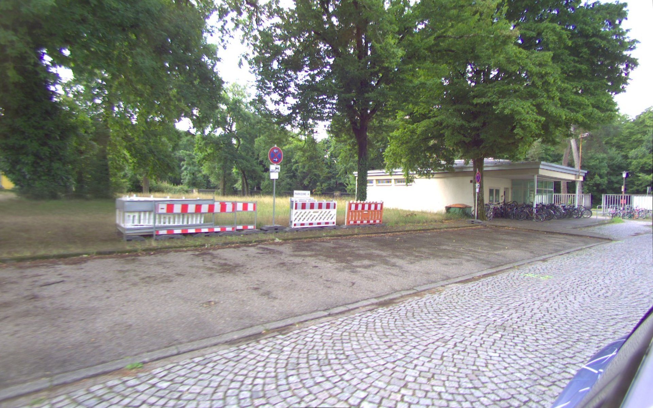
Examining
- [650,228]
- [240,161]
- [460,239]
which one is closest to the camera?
[460,239]

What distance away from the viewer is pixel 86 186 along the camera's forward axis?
23.9m

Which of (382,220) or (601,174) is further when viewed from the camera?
(601,174)

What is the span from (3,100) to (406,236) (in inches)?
513

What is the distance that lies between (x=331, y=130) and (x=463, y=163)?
56.7 ft

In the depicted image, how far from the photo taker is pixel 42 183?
402 inches

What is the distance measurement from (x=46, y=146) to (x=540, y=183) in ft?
102

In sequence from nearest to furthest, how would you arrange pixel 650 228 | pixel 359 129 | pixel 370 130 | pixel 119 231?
pixel 119 231 < pixel 359 129 < pixel 370 130 < pixel 650 228

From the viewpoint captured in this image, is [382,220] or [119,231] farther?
[382,220]

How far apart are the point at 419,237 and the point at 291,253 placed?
585cm

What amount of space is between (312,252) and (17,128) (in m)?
9.26

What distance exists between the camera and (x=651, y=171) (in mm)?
61033

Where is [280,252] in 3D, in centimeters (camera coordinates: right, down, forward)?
(-106, 128, 862)

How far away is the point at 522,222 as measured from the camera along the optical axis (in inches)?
782

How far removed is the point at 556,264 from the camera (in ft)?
27.8

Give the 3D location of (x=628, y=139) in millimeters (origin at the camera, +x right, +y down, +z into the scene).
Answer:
(60274, -11417, 66462)

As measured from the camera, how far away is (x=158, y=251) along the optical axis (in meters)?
8.24

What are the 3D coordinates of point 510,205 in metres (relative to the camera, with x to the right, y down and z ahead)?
(13.25, 0.35, 23.76)

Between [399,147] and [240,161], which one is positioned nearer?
[399,147]

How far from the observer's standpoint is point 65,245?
8.00 metres

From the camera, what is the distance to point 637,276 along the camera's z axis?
7084 millimetres

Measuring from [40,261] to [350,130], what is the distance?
12480 millimetres

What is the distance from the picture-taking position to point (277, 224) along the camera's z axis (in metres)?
12.8
